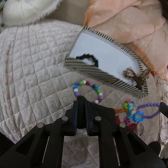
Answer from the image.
closer one (the black scrunchie seen at <90, 60>, the striped-rim tray seen at <91, 71>): The striped-rim tray
measured depth of the leopard-print bow scrunchie seen at <136, 76>: 26.8 cm
sensor-to-point <93, 73> distance: 20.9 cm
point <136, 60> distance to camera: 36.5 cm
3D dist the striped-rim tray seen at <91, 71> to the black scrunchie seen at <90, 60>: 5.9 cm
point <70, 123> distance from viewpoint: 7.3 cm
